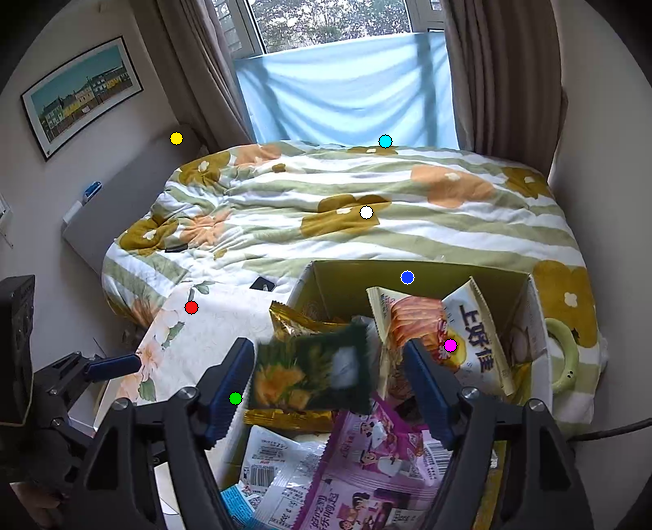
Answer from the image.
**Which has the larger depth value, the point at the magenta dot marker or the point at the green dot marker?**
the point at the magenta dot marker

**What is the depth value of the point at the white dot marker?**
76.4 cm

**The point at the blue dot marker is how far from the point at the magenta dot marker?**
9.9 cm

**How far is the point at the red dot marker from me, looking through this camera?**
45.9 cm

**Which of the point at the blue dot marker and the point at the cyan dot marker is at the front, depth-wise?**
the point at the blue dot marker

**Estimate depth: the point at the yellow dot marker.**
121.6 cm

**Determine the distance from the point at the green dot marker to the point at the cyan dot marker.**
149.9 cm

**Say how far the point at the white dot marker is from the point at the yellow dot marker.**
138.1 cm

